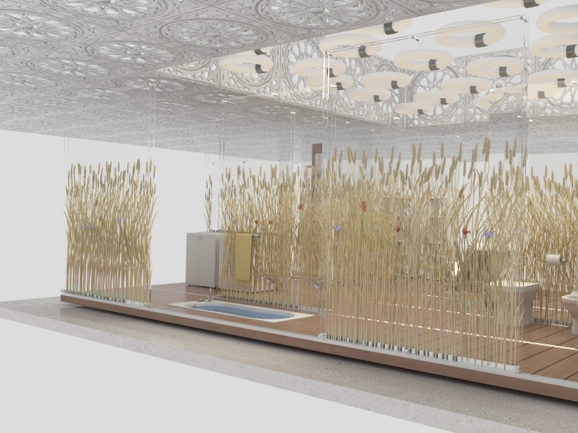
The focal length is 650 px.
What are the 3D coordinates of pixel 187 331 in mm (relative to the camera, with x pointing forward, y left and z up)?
(6964, 1090, -1235)

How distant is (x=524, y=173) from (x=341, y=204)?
5.23 feet

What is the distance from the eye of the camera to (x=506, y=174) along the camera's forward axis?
190 inches

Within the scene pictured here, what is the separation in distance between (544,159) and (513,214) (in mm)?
2651

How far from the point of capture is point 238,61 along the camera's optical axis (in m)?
8.06

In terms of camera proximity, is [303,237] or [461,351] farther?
[303,237]

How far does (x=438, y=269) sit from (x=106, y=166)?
458cm

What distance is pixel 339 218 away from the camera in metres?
5.76

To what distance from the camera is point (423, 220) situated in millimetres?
5238

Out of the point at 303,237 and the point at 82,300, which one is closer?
the point at 303,237

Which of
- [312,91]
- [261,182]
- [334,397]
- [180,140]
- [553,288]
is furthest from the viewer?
[180,140]

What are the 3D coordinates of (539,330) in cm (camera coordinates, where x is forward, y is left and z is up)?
(668, -254, -115)

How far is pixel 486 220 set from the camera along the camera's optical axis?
4907 millimetres

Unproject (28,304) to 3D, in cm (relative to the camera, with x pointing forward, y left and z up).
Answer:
(861, 347, -117)

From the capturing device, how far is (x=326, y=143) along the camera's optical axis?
5.86 m

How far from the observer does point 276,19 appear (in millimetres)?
5578

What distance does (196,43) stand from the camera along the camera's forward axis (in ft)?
21.1

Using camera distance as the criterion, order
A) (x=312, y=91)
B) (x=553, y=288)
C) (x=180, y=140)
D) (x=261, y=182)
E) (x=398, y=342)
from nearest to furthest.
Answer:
(x=398, y=342), (x=553, y=288), (x=312, y=91), (x=261, y=182), (x=180, y=140)

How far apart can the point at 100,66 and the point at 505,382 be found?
551 cm

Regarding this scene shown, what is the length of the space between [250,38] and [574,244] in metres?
3.97

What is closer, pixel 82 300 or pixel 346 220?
pixel 346 220

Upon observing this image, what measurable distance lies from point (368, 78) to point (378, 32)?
1.33m

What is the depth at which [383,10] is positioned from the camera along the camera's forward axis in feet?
17.4
